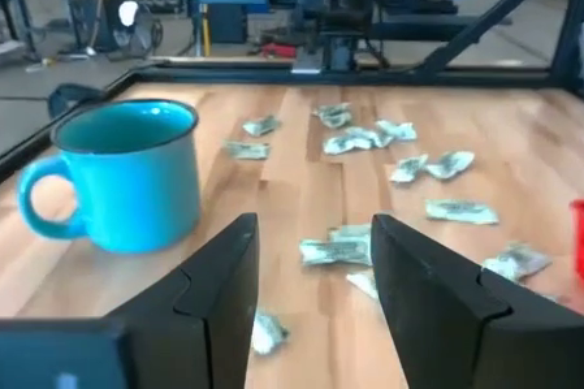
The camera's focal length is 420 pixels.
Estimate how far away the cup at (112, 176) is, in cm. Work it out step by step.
Actual size ~ 12.6 cm
Edges: (20, 180), (197, 174)
Apparent size = sqrt((197 - 20)**2 + (180 - 174)**2) = 177 px
Distance from the camera = focal length * actual size / apparent size = 420 * 12.6 / 177 = 29.9 cm
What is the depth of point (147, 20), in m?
3.537
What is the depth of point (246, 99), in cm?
62.4
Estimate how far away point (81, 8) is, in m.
3.480
